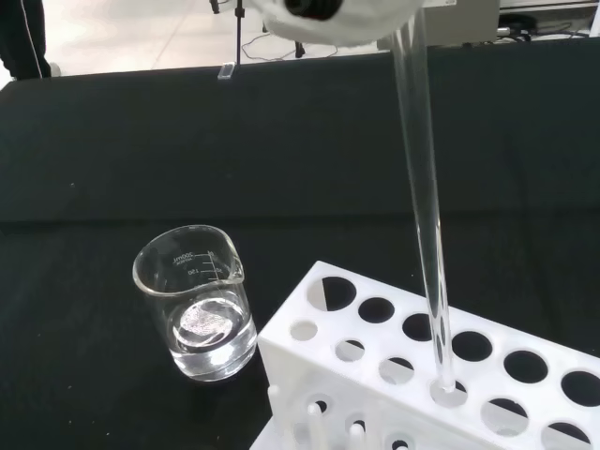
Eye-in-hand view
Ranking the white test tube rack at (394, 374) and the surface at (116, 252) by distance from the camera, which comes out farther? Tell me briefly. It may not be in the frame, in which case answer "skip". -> The farther one is the surface at (116, 252).
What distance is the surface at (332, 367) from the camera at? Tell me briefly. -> I'd estimate 0.312 m.
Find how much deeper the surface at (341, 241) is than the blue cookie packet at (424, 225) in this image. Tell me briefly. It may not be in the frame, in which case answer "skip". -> skip
